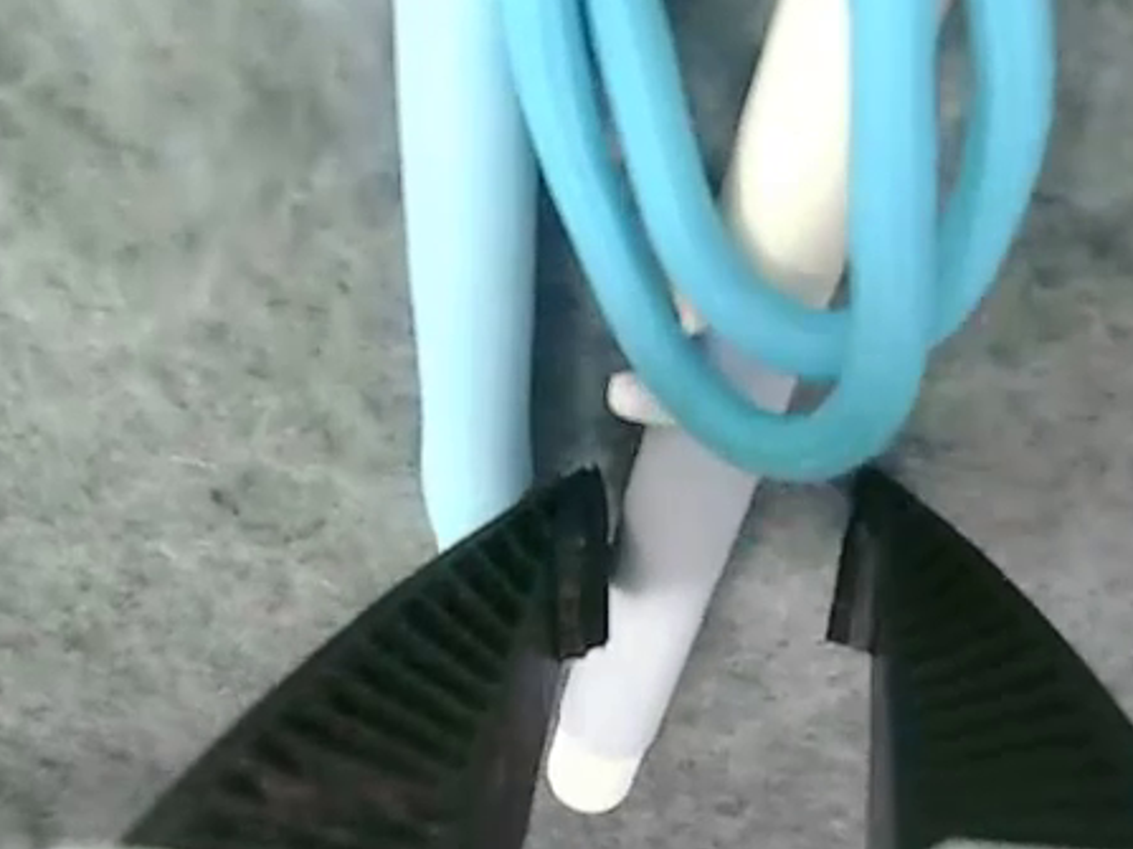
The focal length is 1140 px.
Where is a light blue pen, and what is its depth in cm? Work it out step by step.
Pixel: (465, 145)
Edges: (398, 139), (522, 130)
Span in pixels = √((522 - 398)² + (139 - 130)²) = 124 px
Physical span ≈ 1.1 cm
Depth = focal length · physical span / span in pixels = 1140 · 1.1 / 124 = 10.1 cm
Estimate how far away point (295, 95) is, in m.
0.099
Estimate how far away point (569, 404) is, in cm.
11.9
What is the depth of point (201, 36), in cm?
9.7
